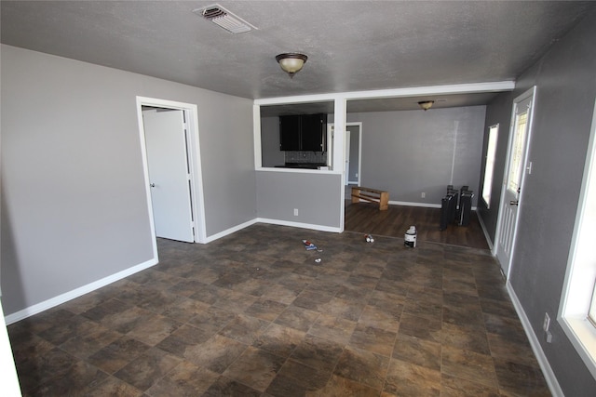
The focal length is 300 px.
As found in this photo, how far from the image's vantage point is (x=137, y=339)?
2359 mm

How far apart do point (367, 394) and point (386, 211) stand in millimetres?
5166

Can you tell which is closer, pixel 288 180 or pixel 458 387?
pixel 458 387

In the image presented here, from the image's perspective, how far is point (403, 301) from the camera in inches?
113

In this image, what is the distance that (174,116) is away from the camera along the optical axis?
13.7 feet

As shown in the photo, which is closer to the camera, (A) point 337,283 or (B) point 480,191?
(A) point 337,283

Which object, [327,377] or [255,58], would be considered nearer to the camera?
[327,377]

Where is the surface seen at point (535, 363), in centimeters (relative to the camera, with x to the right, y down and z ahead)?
(164, 114, 208)

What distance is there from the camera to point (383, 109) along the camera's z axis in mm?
6684

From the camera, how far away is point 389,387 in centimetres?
189

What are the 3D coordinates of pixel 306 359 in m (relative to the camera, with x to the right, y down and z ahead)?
(0.06, 1.15, 2.13)

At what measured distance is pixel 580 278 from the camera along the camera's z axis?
1.73 metres

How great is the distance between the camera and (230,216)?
16.6 feet

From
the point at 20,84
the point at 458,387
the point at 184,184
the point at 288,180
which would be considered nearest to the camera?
the point at 458,387

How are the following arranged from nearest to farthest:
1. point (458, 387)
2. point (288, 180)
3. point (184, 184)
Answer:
point (458, 387) → point (184, 184) → point (288, 180)

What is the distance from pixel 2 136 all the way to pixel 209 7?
6.68 feet

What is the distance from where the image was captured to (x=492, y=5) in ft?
5.60

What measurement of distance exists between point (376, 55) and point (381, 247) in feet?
8.73

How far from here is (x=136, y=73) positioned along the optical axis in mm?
3324

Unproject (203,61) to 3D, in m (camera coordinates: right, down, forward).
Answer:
(-0.90, -1.30, 2.84)

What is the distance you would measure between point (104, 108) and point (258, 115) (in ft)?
8.89

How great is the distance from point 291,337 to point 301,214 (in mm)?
3117

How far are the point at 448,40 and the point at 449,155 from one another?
4.97m
